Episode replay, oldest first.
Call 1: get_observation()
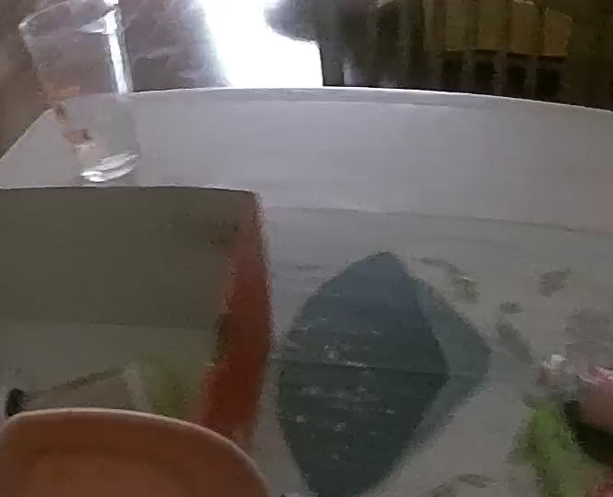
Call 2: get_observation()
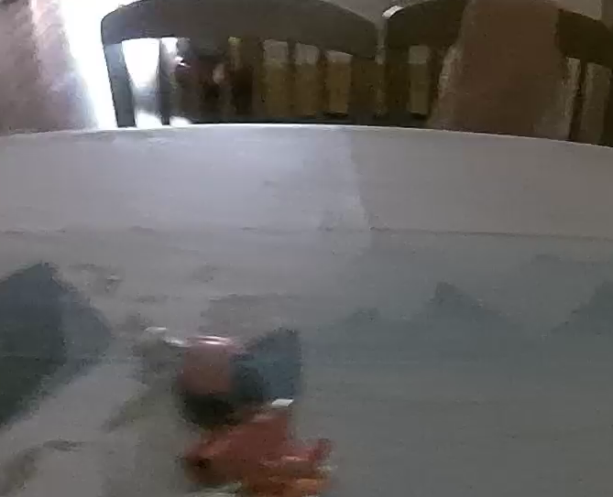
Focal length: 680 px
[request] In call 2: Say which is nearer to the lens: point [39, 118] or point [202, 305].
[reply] Point [202, 305]
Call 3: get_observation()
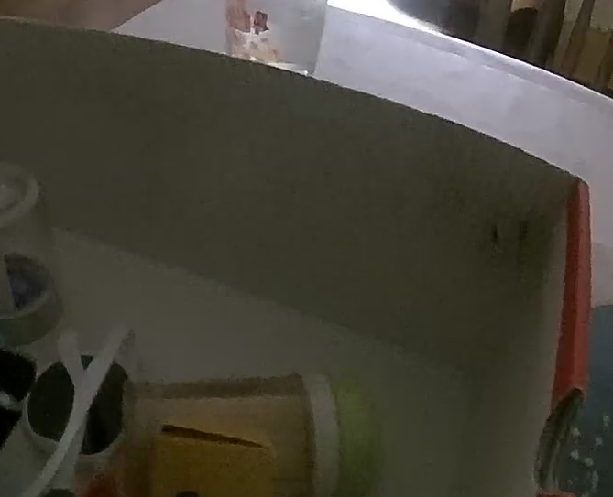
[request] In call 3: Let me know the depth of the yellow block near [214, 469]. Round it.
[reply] Approx. 0.15 m
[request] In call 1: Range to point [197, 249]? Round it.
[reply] Approx. 0.38 m
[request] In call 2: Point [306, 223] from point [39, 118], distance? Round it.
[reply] Approx. 2.47 m
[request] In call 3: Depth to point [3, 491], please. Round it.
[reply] Approx. 0.21 m
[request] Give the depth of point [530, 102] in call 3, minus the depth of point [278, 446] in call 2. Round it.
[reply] 0.13 m
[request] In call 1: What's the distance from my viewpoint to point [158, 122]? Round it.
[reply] Approx. 0.62 m
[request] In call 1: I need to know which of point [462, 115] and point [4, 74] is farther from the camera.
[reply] Point [4, 74]
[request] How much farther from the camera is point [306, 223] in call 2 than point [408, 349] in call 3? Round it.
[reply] 0.24 m
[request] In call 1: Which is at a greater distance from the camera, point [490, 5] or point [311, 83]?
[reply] Point [311, 83]
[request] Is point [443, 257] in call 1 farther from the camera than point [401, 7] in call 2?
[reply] No
